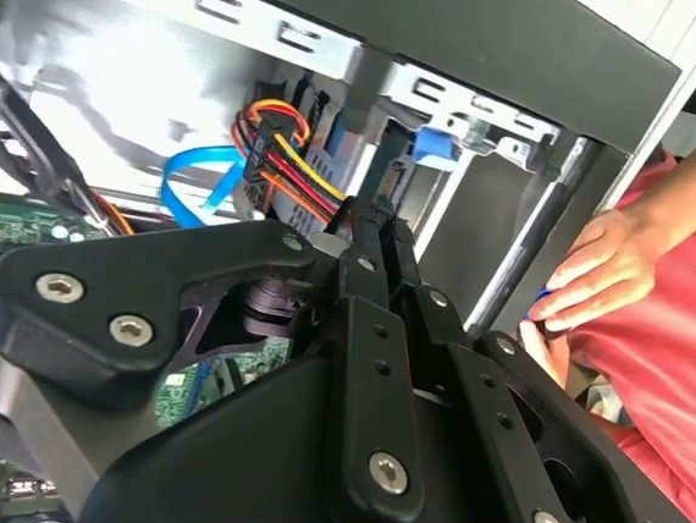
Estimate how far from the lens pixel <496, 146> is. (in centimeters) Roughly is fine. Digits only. 20
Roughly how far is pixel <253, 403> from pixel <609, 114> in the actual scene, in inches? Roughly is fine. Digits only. 7
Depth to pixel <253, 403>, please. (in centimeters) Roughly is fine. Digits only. 7
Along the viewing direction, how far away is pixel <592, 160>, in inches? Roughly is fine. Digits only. 8
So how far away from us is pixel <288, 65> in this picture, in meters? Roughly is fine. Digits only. 0.28
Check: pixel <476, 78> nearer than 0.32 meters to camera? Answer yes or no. yes
